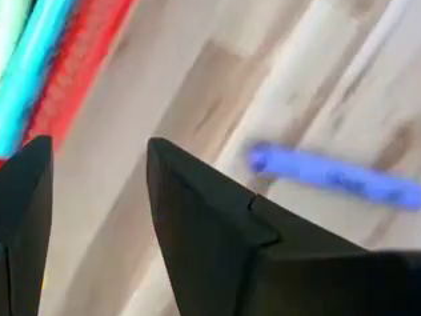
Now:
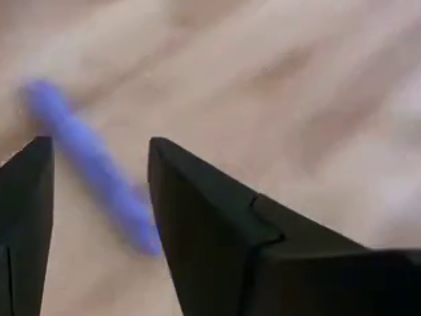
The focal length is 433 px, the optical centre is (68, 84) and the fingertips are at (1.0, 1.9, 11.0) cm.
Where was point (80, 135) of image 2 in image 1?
[306, 162]
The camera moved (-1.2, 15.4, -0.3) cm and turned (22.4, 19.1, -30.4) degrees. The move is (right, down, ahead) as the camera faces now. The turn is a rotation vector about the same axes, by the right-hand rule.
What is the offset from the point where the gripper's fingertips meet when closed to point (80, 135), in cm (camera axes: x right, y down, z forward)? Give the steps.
Same point in image 1: (306, 162)
Lens distortion: small
Without the rotation = (306, 162) rotated by (-22.4, -19.1, 30.4) degrees = (53, 425)
Shift in y = 425 − 135 = 290 px
Pixels from centre = 425 − 84 = 341 px
Depth = (focal length × move down − pixels from centre × move ahead) / shift = (433 × 15.4 − 341 × (-0.3)) / 290 = (6668.2 − (-102.3)) / 290 = 6770.5 / 290 = 23.3 cm
Right of the camera = (x − centre x) × depth / focal length = (80 − 68) × 23.3 / 433 = 0.6 cm
Down from the camera = (y − centre y) × depth / focal length = (135 − 84) × 23.3 / 433 = 2.7 cm
Offset = (right, down, depth) − fingertips = (0.6, 2.7, 23.3) − (1.0, 1.9, 11.0) = (-0.4, 0.8, 12.3) cm
Between the fingers? no
